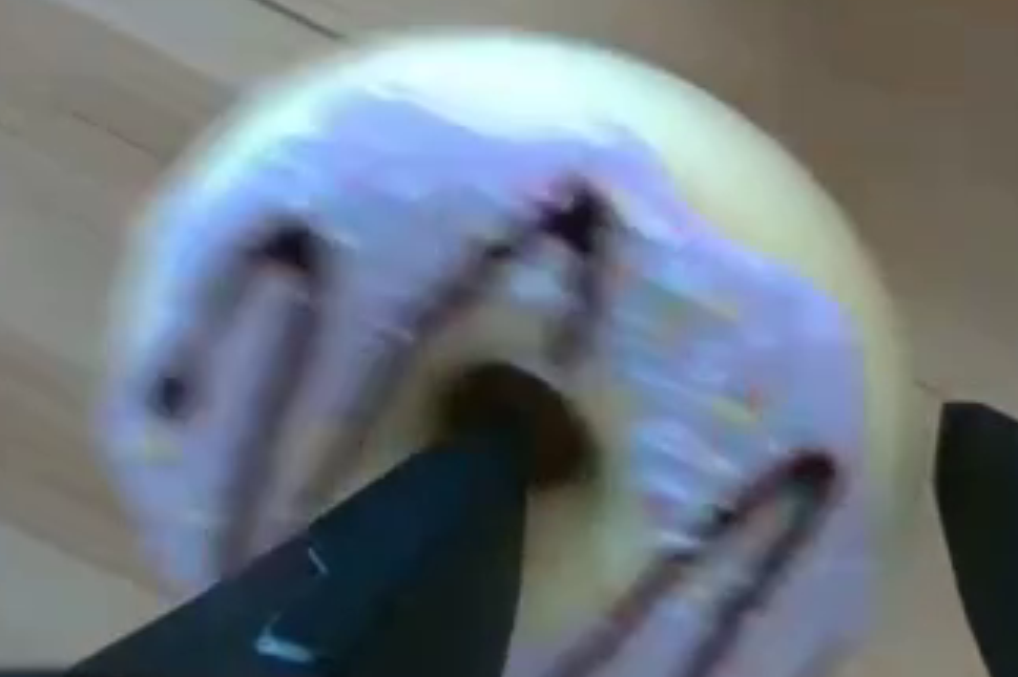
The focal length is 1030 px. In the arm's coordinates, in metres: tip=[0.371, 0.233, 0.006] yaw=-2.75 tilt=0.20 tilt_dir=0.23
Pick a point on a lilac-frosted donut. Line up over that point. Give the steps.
Lilac-frosted donut: at (521, 404)
Going straight down, the gripper lands at: (753, 462)
Offset right in the picture ≈ -0.020 m
Offset up in the picture ≈ 0.011 m
Picture right, in the arm's axes = (cos(yaw), sin(yaw)) = (cos(-2.75), sin(-2.75)) = (-0.924, -0.382)
Picture up, in the arm's axes = (-sin(yaw), cos(yaw)) = (0.382, -0.924)
Move = offset right · picture right + offset up · picture up = -0.020 · (-0.924, -0.382) + 0.011 · (0.382, -0.924) = (0.023, -0.003) m
New position = tip + move = (0.371, 0.233) + (0.023, -0.003) = (0.394, 0.230) m
Distance to move = √(0.023² + (-0.003)²) = 0.023 m
Lined up before moving (within 0.02 m)? 0.023 ≥ 0.02, so no
